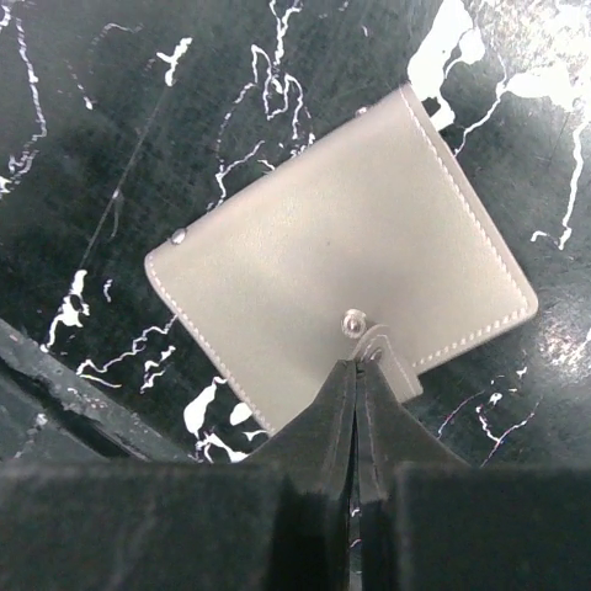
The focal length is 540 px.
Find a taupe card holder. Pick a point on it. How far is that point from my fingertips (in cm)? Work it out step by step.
Where the fingertips would meet: at (356, 369), depth ≈ 14.9 cm
Taupe card holder: at (360, 230), depth ≈ 16.2 cm
Ahead = object depth - fingertip depth = 16.2 - 14.9 = 1.3 cm
Right of the fingertips ≈ 0.1 cm
Down from the fingertips ≈ -4.0 cm
Distance = √(ahead² + right² + down²) = √(1.3² + 0.1² + (-4.0)²) = 4.2 cm
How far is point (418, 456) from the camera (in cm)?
8.2
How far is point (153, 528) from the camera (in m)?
0.032
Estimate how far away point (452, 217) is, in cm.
15.8
